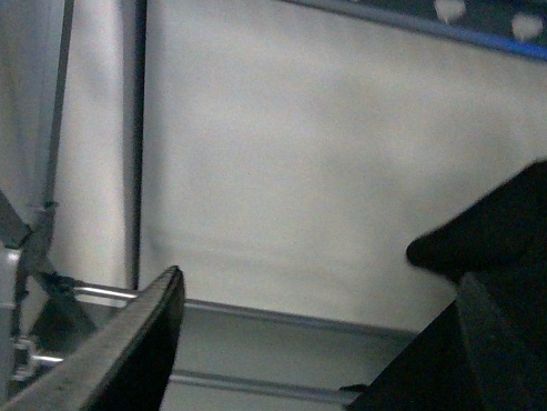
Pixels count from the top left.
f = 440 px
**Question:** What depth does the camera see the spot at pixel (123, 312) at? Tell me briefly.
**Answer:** The camera sees the spot at pixel (123, 312) at a depth of 8.1 cm.

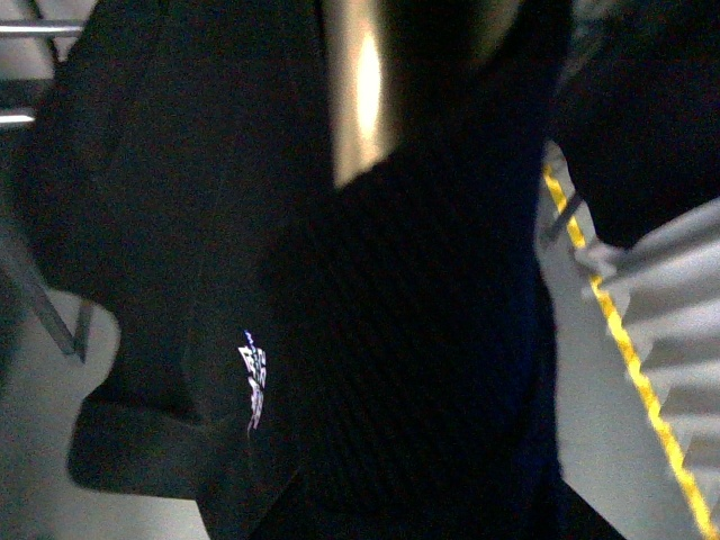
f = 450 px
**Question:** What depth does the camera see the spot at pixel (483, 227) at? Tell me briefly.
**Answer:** The camera sees the spot at pixel (483, 227) at a depth of 6.1 cm.

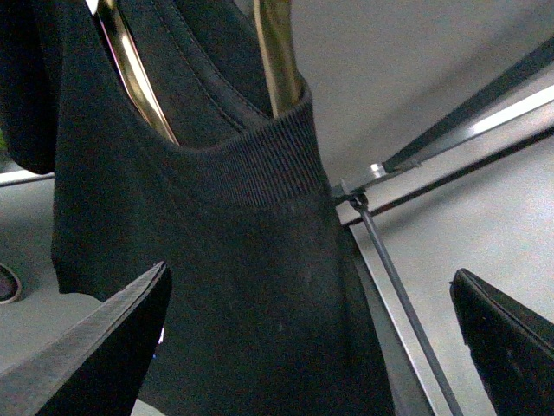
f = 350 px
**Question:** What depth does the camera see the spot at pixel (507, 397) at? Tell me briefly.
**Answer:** The camera sees the spot at pixel (507, 397) at a depth of 8.0 cm.

